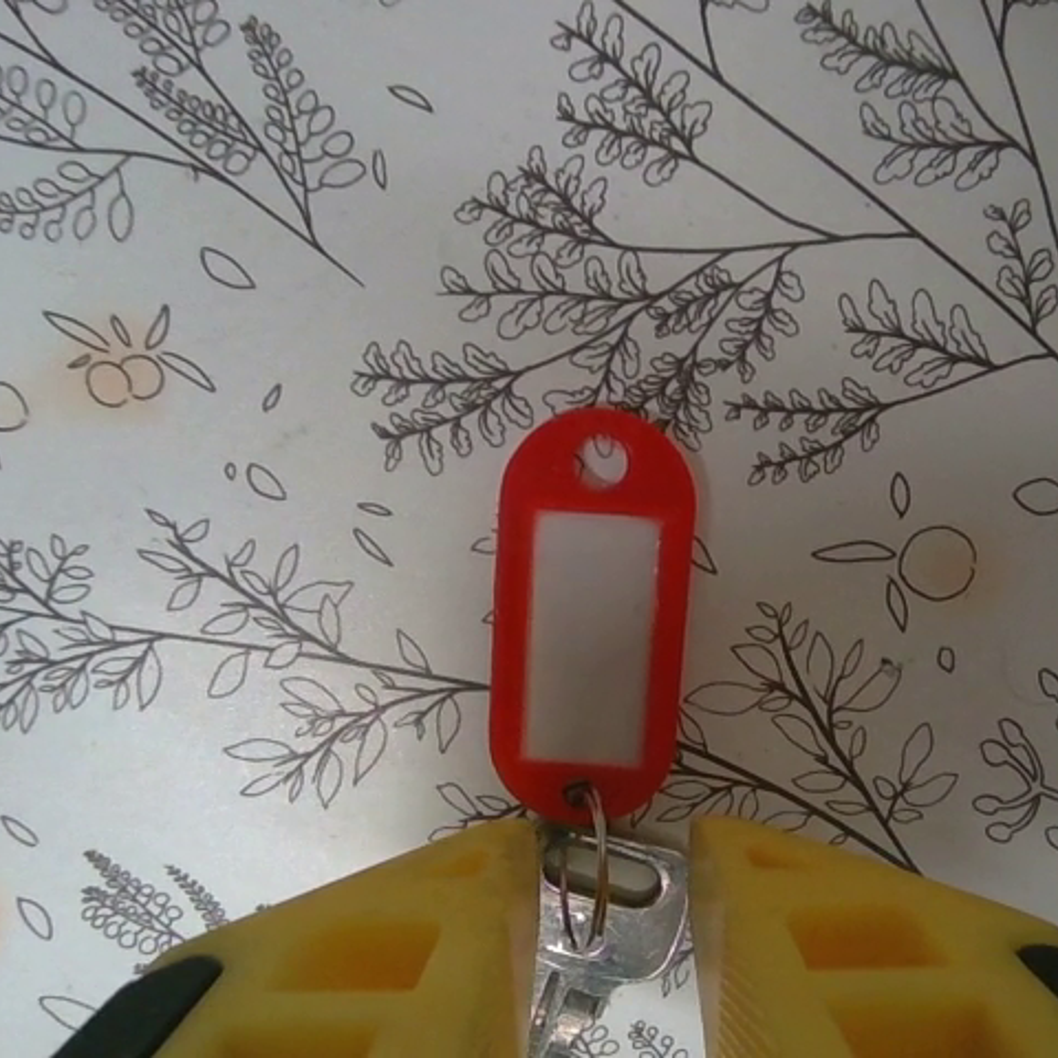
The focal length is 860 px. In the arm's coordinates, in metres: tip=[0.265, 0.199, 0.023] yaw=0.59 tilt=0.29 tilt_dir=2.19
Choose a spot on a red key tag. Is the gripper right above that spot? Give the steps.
Red key tag: pixel (594, 545)
Spot straight below the gripper: (614, 815)
Gap right in the picture: about -0.001 m
Gap up in the picture: about 0.032 m
Picture right, in the arm's axes = (cos(yaw), sin(yaw)) = (cos(0.59), sin(0.59)) = (0.831, 0.556)
Picture up, in the arm's axes = (-sin(yaw), cos(yaw)) = (-0.556, 0.831)
Move = gap right * picture right + gap up * picture up = -0.001 * (0.831, 0.556) + 0.032 * (-0.556, 0.831) = (-0.019, 0.026) m
New position = tip + move = (0.265, 0.199) + (-0.019, 0.026) = (0.246, 0.225) m
Length of the move = sqrt((-0.019)^2 + 0.026^2) = 0.032 m
Lined up (within 0.02 m)? 0.032 >= 0.02, so no
